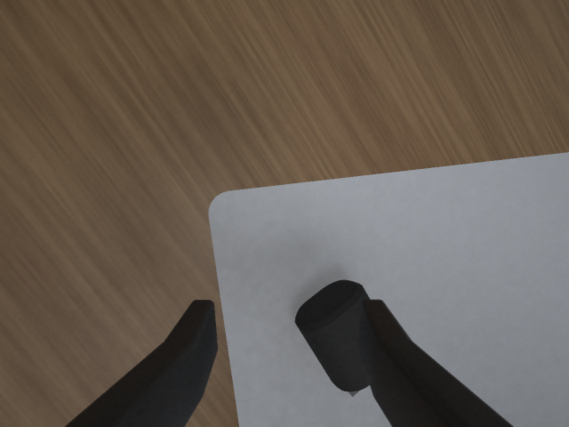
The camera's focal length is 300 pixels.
The z-distance from the camera to the charger @ (336, 333) is 14.5cm.
The distance from the camera to the point at (301, 408) comes out to 17.4cm.
The segment joining the charger @ (336, 333) and the point at (524, 41) has a length of 28.8cm.
The estimated distance from the point at (244, 374) to the point at (463, 243) is 17.6cm.
The camera is separated from the point at (383, 262) by 19.6cm.
The picture puts the point at (524, 41) at a depth of 25.0cm.
The estimated distance from the point at (14, 281) to the point at (301, 408) is 16.1cm.
